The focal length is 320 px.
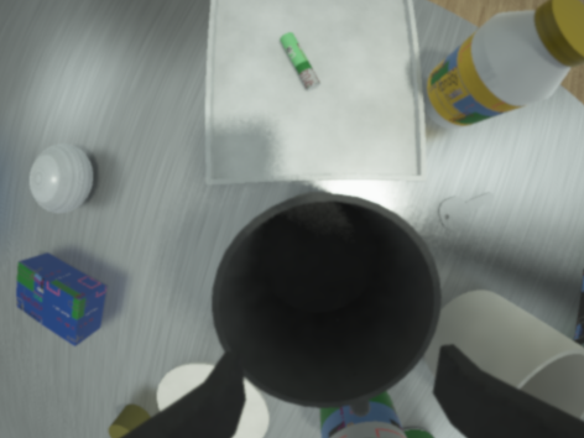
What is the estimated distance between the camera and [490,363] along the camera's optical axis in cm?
14.1

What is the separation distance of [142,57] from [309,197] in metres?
0.203

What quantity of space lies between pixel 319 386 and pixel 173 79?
0.733ft

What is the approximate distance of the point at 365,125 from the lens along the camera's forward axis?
210mm

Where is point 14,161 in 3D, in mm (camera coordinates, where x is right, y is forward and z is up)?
(-268, 228, 63)

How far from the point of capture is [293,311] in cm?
21.5

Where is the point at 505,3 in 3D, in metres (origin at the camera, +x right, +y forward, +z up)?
(0.869, 0.933, 0.940)

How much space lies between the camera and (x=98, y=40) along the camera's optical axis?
21.5 cm

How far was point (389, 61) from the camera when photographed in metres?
0.205

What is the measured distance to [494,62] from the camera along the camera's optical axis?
114 millimetres

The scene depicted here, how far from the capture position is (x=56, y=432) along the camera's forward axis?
0.257 meters

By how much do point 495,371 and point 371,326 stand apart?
0.248 ft

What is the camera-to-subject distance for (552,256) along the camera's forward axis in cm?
21.3

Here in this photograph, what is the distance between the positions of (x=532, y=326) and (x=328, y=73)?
0.689ft
